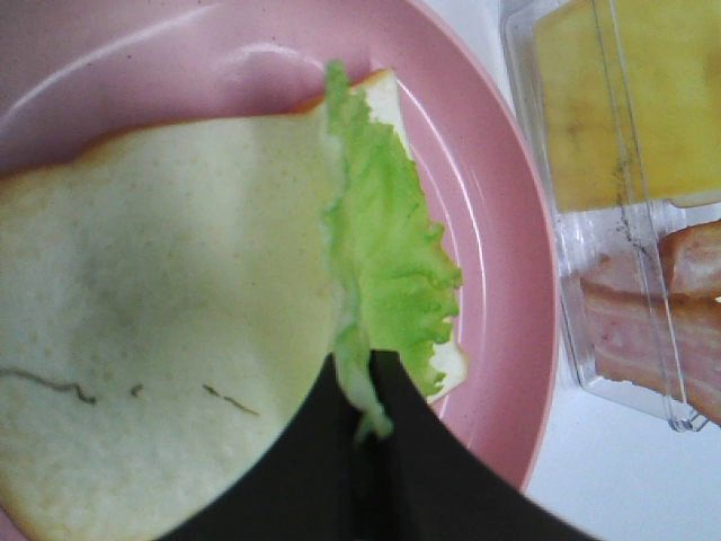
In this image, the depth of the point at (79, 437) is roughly 13.1 cm.
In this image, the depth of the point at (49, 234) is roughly 12.9 cm.
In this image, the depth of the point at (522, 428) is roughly 20.5 cm.
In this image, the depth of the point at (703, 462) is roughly 33.3 cm.
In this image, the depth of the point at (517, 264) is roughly 21.2 cm.
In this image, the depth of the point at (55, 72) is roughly 13.3 cm.
